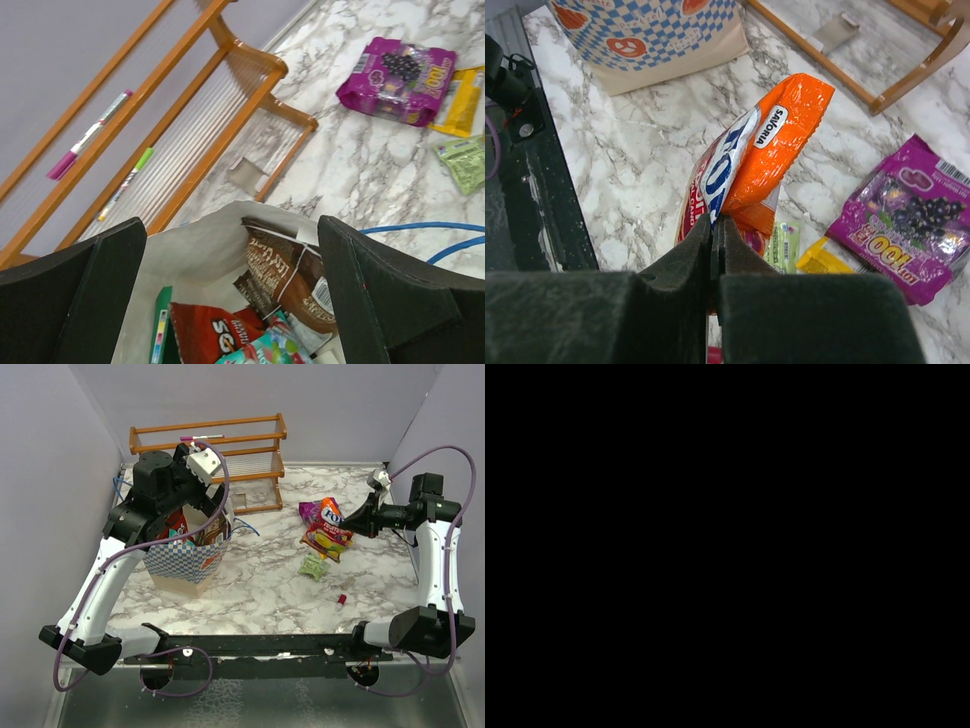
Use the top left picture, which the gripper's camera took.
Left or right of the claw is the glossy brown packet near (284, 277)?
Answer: For the glossy brown packet near (284, 277), it's right.
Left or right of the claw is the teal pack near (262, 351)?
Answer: For the teal pack near (262, 351), it's right.
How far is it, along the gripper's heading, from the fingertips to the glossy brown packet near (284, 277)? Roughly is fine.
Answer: 7 cm along the approach axis.
